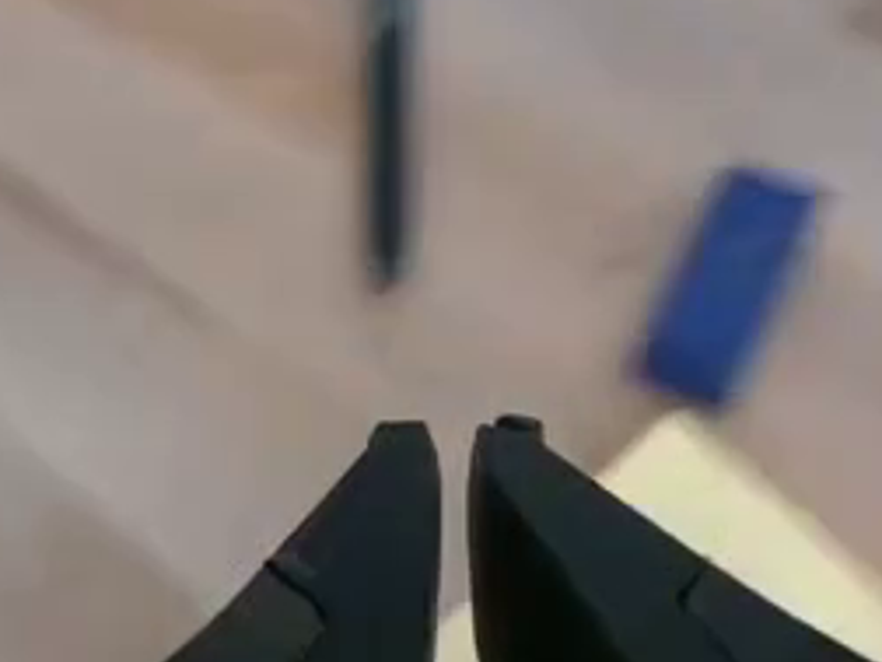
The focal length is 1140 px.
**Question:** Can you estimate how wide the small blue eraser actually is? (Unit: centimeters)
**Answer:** 2.0 cm

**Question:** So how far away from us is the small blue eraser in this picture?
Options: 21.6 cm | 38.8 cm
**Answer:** 21.6 cm

